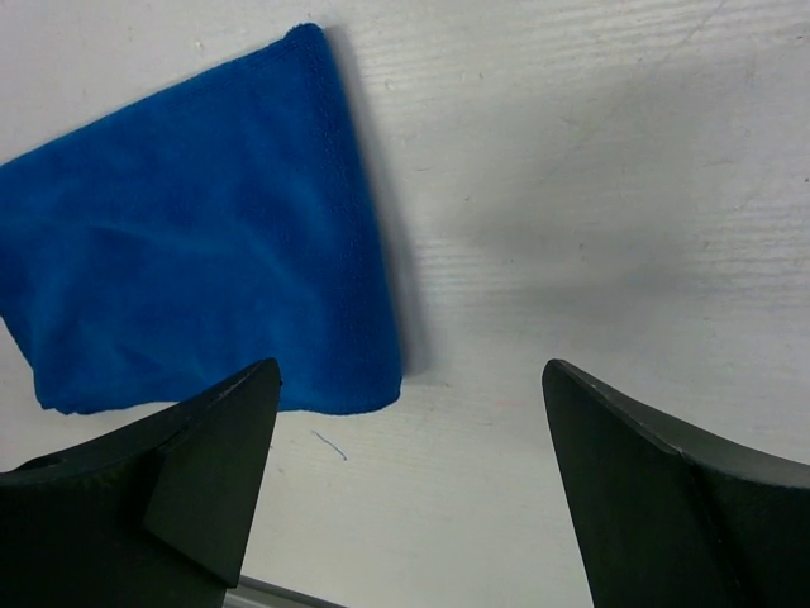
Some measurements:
Input: Is the blue towel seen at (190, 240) located at the right of the gripper, in this picture?
Output: Nope
Input: How far forward, along the gripper's axis, is the blue towel from the tips of the jaws?
Output: ~8.8 cm
